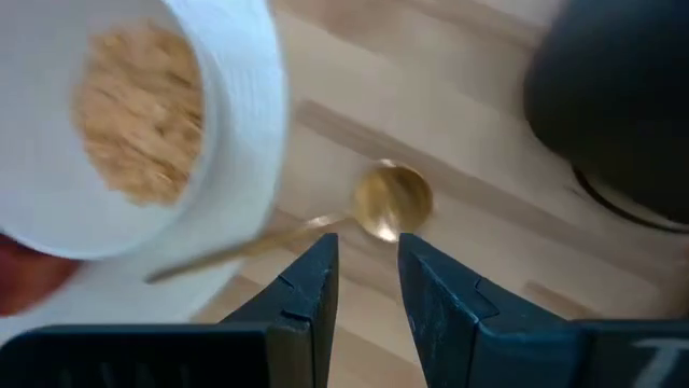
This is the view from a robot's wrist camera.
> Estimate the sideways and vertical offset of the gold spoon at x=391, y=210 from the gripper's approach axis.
right by 0.021m, down by 0.039m
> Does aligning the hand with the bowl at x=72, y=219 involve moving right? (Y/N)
N
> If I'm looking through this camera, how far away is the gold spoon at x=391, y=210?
0.240m
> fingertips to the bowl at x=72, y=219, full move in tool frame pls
left by 0.165m, down by 0.027m, forward by 0.085m
